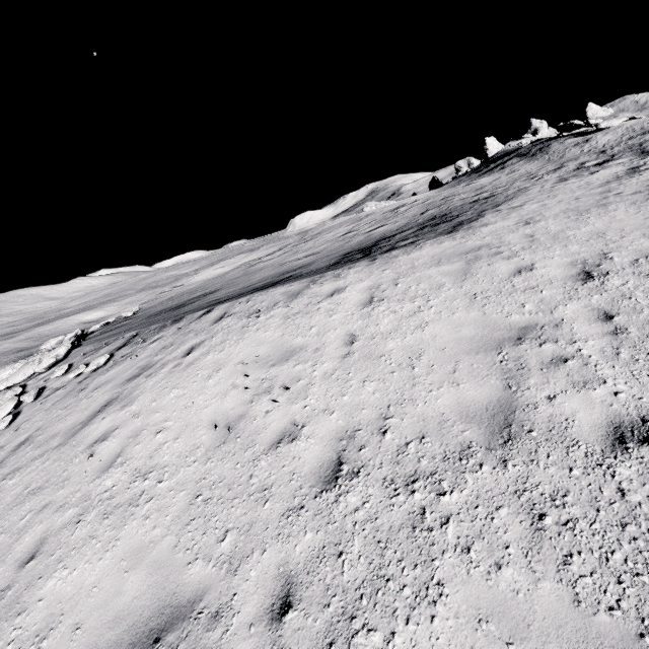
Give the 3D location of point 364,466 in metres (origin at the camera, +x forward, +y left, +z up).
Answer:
(4.08, -0.50, -1.79)

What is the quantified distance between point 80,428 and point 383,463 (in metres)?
6.80

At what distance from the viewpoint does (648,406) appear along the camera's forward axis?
12.0ft

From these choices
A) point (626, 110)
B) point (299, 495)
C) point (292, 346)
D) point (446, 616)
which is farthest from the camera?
point (626, 110)

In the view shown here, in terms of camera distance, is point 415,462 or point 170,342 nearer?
point 415,462

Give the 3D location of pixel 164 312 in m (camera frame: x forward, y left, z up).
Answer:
(14.66, 7.21, 0.53)

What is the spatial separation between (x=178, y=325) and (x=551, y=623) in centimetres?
985

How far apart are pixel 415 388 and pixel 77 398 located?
8703mm

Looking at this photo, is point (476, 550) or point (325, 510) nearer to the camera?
point (476, 550)

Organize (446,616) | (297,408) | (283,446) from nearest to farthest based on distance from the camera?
(446,616), (283,446), (297,408)

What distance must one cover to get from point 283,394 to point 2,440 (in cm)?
823

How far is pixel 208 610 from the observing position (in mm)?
3297

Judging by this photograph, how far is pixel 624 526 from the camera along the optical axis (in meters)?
2.82

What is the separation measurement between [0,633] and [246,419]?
3.65 meters

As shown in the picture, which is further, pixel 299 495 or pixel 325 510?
pixel 299 495

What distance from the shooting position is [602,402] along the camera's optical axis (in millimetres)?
3848

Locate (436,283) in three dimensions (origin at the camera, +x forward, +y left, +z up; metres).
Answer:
(7.33, -2.53, 0.93)

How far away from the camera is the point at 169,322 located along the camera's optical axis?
10344mm

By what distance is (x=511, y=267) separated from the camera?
7039 mm

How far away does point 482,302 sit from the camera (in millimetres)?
6207

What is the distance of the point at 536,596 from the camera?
2605mm

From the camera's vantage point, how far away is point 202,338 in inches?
327

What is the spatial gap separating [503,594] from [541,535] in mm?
625
